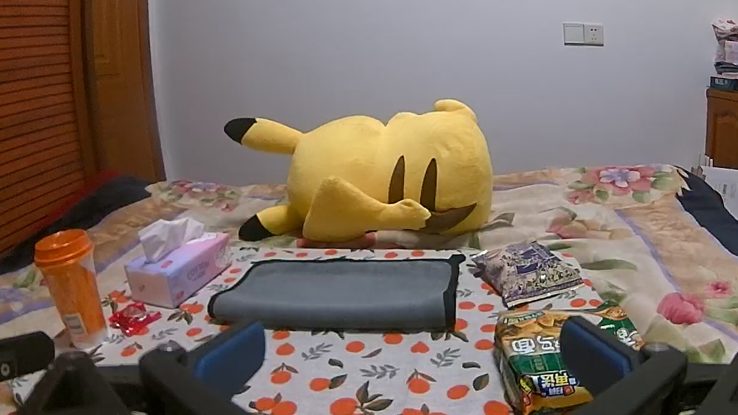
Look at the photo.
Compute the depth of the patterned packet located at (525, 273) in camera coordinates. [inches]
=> Estimated at 21.8in.
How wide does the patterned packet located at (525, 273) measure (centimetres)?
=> Just about 10.9cm.
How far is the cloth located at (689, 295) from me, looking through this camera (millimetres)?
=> That's 541mm.
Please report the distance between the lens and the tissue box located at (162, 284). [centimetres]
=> The camera is 52.3cm from the tissue box located at (162, 284).
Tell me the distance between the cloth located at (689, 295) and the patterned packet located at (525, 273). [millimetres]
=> Best guess: 251mm.
